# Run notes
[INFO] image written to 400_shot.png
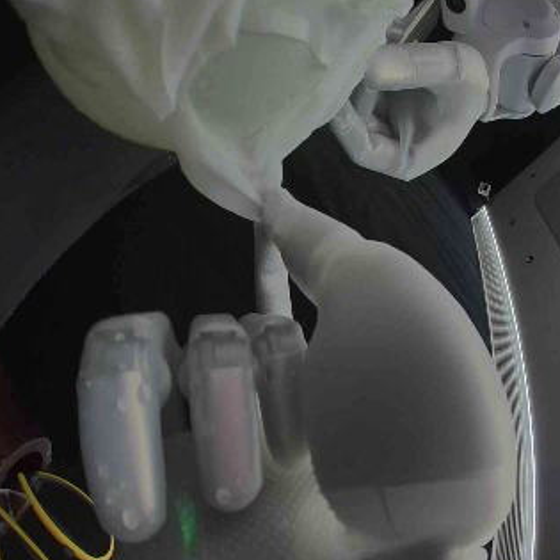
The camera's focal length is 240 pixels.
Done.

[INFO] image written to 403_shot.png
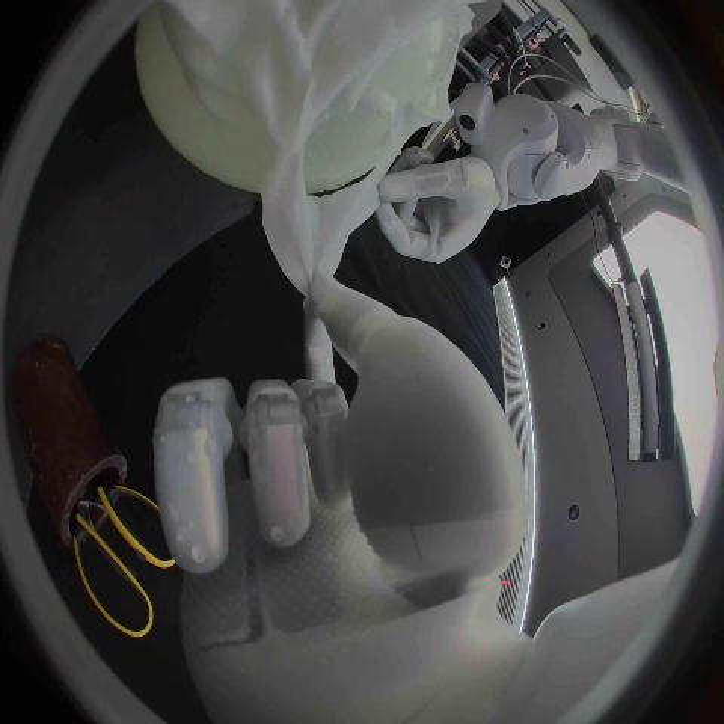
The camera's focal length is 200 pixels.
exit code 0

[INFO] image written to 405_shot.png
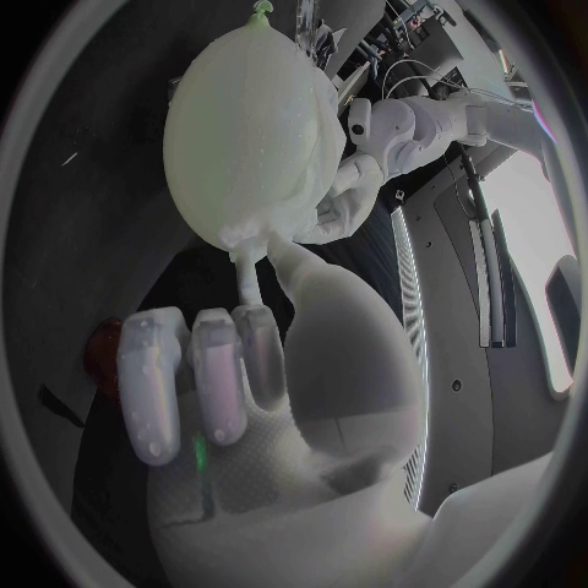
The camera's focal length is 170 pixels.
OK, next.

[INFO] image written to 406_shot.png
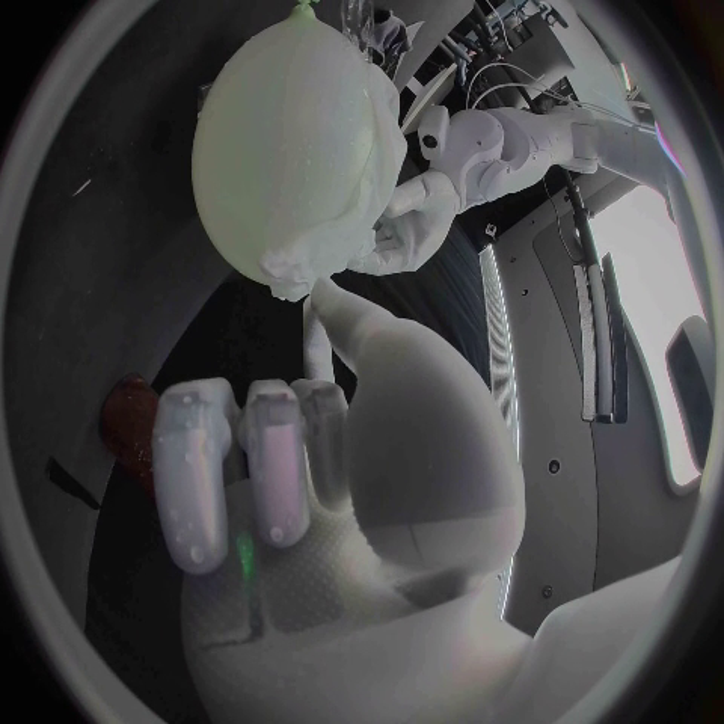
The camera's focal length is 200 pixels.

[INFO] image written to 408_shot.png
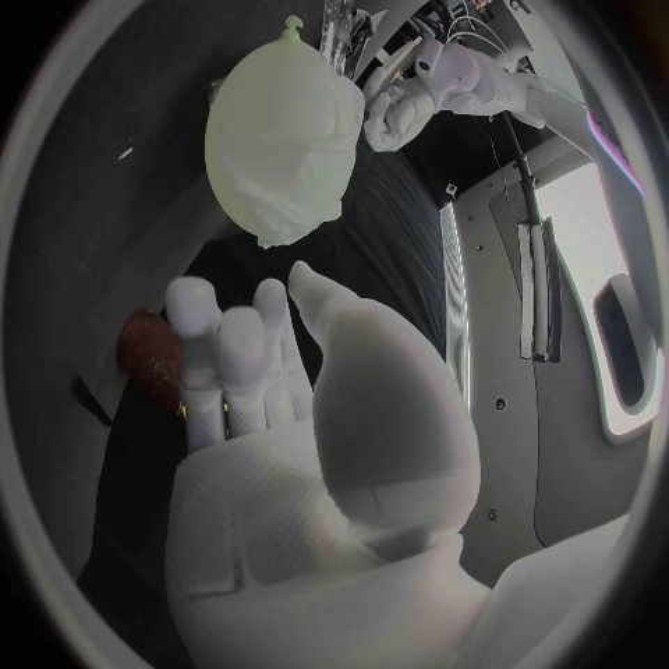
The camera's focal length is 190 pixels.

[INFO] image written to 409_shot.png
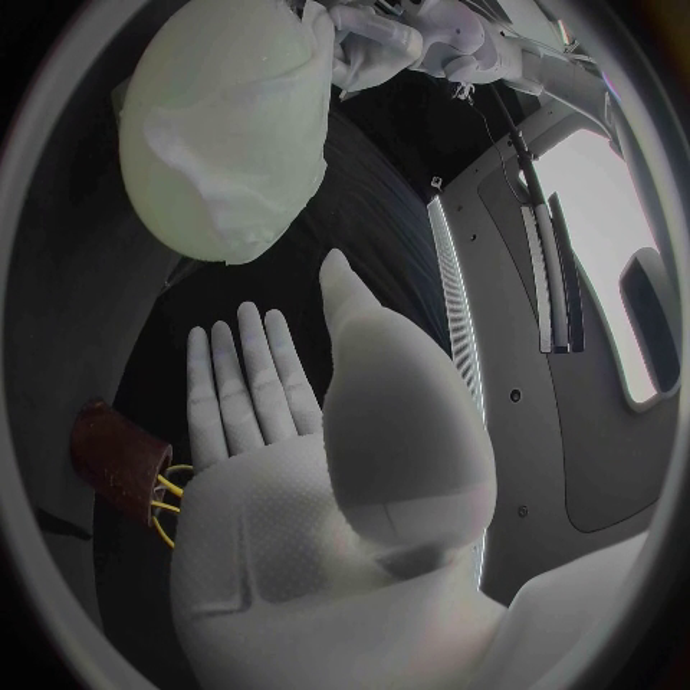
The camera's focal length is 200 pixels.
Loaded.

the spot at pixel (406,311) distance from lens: 1.17 m
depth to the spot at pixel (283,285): 0.68 m
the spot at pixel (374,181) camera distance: 1.44 m
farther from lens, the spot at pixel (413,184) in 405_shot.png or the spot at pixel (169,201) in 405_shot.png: The spot at pixel (413,184) in 405_shot.png
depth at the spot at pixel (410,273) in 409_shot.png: 1.35 m
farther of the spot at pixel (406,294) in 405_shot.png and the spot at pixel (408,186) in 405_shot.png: The spot at pixel (408,186) in 405_shot.png
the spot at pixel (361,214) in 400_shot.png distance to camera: 0.96 m
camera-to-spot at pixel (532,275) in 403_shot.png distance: 1.77 m
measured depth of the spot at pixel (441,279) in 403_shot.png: 1.25 m
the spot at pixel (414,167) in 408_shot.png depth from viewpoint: 1.98 m
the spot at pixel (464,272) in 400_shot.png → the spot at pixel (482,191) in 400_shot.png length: 1.25 m
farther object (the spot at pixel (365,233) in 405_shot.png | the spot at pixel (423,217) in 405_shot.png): The spot at pixel (423,217) in 405_shot.png
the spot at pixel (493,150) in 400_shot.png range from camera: 1.71 m
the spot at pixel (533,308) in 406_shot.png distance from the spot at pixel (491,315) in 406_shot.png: 0.44 m
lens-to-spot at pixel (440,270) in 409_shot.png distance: 1.82 m
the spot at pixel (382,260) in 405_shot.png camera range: 1.52 m
